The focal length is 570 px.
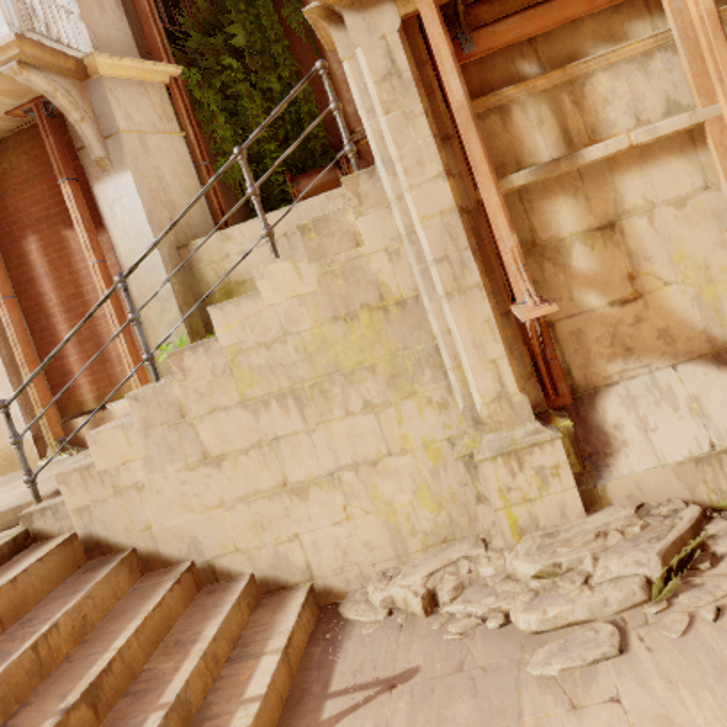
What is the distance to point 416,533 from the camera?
4929 millimetres

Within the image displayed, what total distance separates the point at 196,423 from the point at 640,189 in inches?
161

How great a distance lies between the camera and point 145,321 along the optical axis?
7.37 metres

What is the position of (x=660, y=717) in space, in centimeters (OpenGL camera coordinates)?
(146, -170, -299)

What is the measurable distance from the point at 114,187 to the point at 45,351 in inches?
106

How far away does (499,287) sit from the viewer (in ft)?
14.1

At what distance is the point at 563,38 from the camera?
408 centimetres

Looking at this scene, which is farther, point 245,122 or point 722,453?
point 245,122

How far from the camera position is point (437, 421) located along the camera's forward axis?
4.71 metres

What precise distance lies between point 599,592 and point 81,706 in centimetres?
324

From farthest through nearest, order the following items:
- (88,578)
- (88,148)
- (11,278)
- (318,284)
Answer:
1. (11,278)
2. (88,148)
3. (88,578)
4. (318,284)

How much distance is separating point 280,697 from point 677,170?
471 centimetres

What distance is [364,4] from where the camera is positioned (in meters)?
3.88

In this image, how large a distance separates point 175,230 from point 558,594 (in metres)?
5.95

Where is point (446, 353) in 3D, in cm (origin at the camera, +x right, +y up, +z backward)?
(66, 10, -448)

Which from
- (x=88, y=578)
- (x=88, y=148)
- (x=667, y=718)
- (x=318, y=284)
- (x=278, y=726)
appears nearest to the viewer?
(x=667, y=718)

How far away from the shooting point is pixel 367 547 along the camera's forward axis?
5.02 metres

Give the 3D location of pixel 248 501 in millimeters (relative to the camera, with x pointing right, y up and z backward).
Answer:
(-957, -1125, -5112)

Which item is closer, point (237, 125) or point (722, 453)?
point (722, 453)

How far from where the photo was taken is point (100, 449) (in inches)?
206

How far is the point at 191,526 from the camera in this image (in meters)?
5.24

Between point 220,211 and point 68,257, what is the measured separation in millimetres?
2123

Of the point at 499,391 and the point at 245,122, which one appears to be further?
the point at 245,122
